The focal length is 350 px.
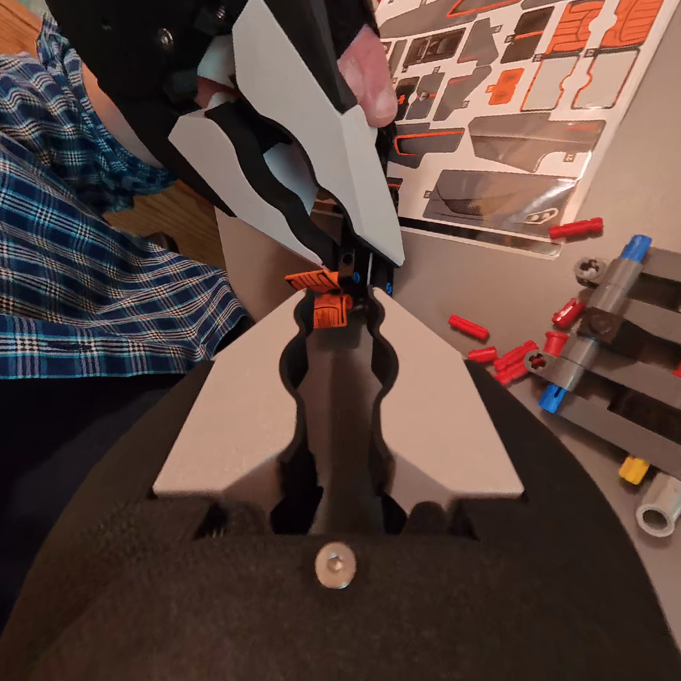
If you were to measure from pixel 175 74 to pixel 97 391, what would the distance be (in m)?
0.144

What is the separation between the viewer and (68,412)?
0.527 feet

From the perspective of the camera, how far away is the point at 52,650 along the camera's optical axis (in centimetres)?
4.4

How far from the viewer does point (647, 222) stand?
0.110 m

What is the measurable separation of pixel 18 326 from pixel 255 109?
0.134 m

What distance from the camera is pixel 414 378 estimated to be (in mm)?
89

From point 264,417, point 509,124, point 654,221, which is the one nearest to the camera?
point 264,417

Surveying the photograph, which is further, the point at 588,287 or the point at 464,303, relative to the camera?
the point at 464,303

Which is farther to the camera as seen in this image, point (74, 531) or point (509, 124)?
point (509, 124)

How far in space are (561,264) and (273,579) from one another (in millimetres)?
130

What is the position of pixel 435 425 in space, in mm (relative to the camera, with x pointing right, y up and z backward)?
(21, -18, -77)

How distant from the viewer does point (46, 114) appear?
23.2 centimetres

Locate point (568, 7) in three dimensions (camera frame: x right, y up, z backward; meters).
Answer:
(0.095, 0.140, -0.138)

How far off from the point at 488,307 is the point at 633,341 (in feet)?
0.155

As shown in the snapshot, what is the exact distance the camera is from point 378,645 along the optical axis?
4.4cm

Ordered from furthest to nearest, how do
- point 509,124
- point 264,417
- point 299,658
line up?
1. point 509,124
2. point 264,417
3. point 299,658

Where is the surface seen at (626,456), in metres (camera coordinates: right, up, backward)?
(0.084, -0.033, -0.104)

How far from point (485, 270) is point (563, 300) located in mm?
30

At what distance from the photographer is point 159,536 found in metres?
0.058

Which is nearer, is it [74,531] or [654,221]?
[74,531]

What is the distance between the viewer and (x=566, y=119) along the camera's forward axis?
0.428 feet

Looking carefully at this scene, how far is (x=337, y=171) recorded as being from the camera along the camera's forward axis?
12.5cm

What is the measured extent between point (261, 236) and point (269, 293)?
0.046 meters
